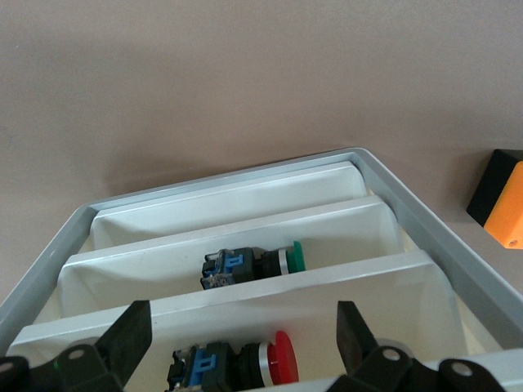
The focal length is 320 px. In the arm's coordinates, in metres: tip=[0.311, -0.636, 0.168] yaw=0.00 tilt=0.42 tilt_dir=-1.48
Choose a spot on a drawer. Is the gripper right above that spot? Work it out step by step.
Drawer: pixel (245, 212)
Spot straight below the gripper: (244, 285)
Error right in the picture ≈ -0.001 m
Error up in the picture ≈ -0.028 m (as if seen from straight overhead; perspective puts the point's pixel above the landing spot)
Picture right, in the arm's axes = (cos(yaw), sin(yaw)) = (cos(0.00), sin(0.00)) = (1.000, 0.000)
Picture up, in the arm's axes = (-sin(yaw), cos(yaw)) = (0.000, 1.000)
Move = error right × picture right + error up × picture up = -0.001 × (1.000, 0.000) + (-0.028) × (0.000, 1.000) = (-0.001, -0.028) m
Target = tip + move = (0.311, -0.636) + (-0.001, -0.028) = (0.310, -0.664) m
Length of the move = √((-0.001)² + (-0.028)²) = 0.028 m
Lined up (within 0.02 m)? 0.028 ≥ 0.02, so no
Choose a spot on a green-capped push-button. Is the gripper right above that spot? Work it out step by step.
Green-capped push-button: pixel (253, 263)
Spot straight below the gripper: (244, 285)
Error right in the picture ≈ 0.006 m
Error up in the picture ≈ -0.024 m (as if seen from straight overhead; perspective puts the point's pixel above the landing spot)
Picture right, in the arm's axes = (cos(yaw), sin(yaw)) = (cos(0.00), sin(0.00)) = (1.000, 0.000)
Picture up, in the arm's axes = (-sin(yaw), cos(yaw)) = (0.000, 1.000)
Move = error right × picture right + error up × picture up = 0.006 × (1.000, 0.000) + (-0.024) × (0.000, 1.000) = (0.006, -0.024) m
Target = tip + move = (0.311, -0.636) + (0.006, -0.024) = (0.317, -0.660) m
Length of the move = √(0.006² + (-0.024)²) = 0.025 m
Lined up (within 0.02 m)? 0.025 ≥ 0.02, so no
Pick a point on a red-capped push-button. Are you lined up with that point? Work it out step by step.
Red-capped push-button: pixel (237, 365)
Spot straight below the gripper: (244, 285)
Error right in the picture ≈ -0.006 m
Error up in the picture ≈ -0.047 m
Picture right, in the arm's axes = (cos(yaw), sin(yaw)) = (cos(0.00), sin(0.00)) = (1.000, 0.000)
Picture up, in the arm's axes = (-sin(yaw), cos(yaw)) = (0.000, 1.000)
Move = error right × picture right + error up × picture up = -0.006 × (1.000, 0.000) + (-0.047) × (0.000, 1.000) = (-0.006, -0.047) m
Target = tip + move = (0.311, -0.636) + (-0.006, -0.047) = (0.305, -0.683) m
Length of the move = √((-0.006)² + (-0.047)²) = 0.047 m
Lined up (within 0.02 m)? 0.047 ≥ 0.02, so no
